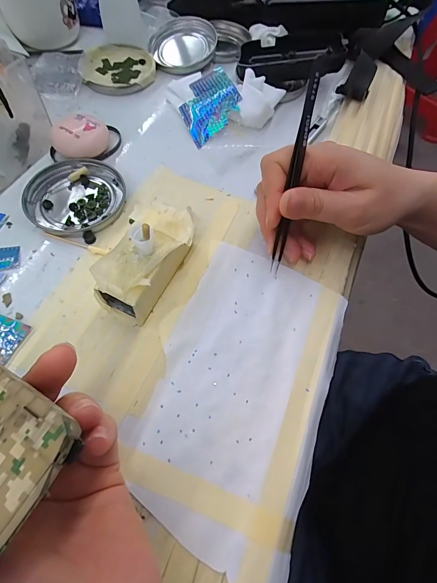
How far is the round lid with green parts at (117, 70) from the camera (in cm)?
34.4
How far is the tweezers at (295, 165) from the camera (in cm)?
20.9
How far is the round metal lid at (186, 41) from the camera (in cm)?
35.5
